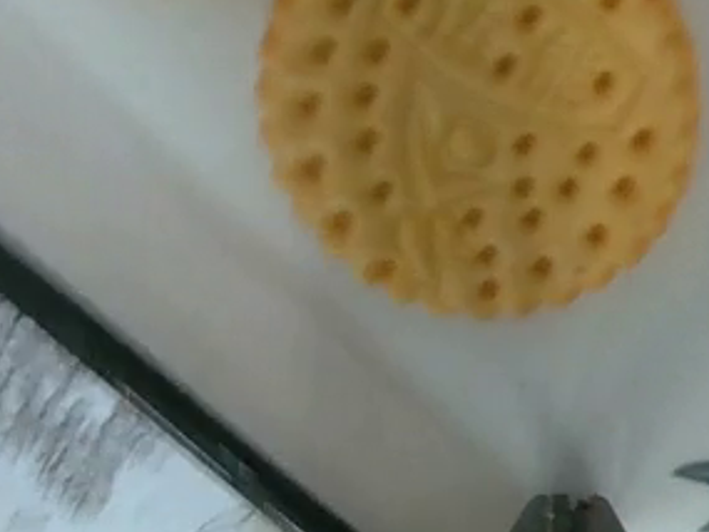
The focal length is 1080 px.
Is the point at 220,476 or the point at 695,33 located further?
the point at 220,476

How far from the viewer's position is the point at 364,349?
5.67 inches

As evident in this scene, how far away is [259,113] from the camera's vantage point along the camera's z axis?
0.419 feet

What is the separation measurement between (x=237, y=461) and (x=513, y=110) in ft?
0.217

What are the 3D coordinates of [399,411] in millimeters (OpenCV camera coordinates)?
(6, 20, 147)

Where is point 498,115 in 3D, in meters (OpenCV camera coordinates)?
(0.016, -0.016, 0.120)

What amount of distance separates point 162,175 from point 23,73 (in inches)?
0.74

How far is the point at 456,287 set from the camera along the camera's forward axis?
12.9 cm

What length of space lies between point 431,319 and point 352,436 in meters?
0.022

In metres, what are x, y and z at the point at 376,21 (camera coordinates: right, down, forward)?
(0.003, -0.026, 0.120)

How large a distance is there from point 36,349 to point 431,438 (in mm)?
53

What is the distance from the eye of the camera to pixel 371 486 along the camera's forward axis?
153 mm

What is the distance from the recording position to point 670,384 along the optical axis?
137 millimetres

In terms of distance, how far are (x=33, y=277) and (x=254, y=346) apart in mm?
29

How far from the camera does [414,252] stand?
128 millimetres

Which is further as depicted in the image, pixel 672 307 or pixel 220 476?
pixel 220 476

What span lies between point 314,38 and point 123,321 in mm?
49

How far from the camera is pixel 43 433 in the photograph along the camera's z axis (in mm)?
159

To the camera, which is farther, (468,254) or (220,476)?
(220,476)

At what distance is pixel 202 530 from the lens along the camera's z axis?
16.1cm

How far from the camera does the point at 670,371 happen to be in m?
0.136
